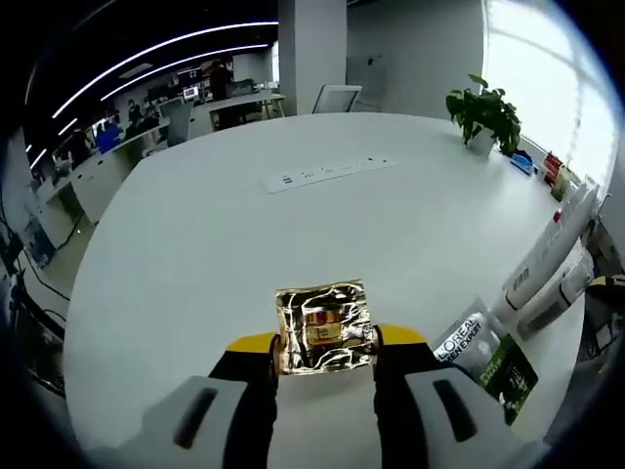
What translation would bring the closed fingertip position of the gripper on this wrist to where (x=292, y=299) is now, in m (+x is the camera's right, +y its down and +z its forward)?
(-0.013, -0.007, 0.007)

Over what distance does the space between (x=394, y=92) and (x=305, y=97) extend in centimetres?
125.6

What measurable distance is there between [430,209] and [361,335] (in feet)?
0.879

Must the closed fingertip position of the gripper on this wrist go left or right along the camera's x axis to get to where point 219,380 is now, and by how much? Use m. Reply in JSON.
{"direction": "left", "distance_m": 0.033}

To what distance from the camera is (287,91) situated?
2.229 m

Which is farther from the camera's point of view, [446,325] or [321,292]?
[446,325]

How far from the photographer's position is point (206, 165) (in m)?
0.437

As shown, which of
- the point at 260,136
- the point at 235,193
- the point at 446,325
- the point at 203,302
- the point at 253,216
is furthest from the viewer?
the point at 260,136

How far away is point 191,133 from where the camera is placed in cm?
147.3

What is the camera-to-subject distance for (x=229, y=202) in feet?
1.032

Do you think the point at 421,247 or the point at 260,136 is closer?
the point at 421,247

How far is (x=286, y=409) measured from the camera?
11.7 centimetres

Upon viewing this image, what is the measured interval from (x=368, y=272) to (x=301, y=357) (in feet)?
0.437

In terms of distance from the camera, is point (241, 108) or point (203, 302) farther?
point (241, 108)

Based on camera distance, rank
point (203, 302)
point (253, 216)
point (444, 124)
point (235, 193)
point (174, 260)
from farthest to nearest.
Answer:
point (444, 124) → point (235, 193) → point (253, 216) → point (174, 260) → point (203, 302)

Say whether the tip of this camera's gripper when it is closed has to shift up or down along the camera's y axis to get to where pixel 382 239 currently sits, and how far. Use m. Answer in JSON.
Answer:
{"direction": "up", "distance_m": 0.043}

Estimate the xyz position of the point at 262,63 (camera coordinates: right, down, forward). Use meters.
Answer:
(-1.326, -4.146, 3.622)

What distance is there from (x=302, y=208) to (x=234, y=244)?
110 mm

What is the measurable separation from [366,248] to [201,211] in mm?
261

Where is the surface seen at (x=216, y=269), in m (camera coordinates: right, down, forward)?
(-0.117, 0.041, 0.218)

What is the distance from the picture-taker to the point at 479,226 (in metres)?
0.272

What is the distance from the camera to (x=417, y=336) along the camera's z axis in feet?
0.258

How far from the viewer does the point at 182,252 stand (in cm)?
23.5

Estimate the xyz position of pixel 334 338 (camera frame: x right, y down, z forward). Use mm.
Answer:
(11, 62, 112)

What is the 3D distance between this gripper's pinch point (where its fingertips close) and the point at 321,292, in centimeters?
1.7

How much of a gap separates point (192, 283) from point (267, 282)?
0.091m

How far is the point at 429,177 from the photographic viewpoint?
1.269 ft
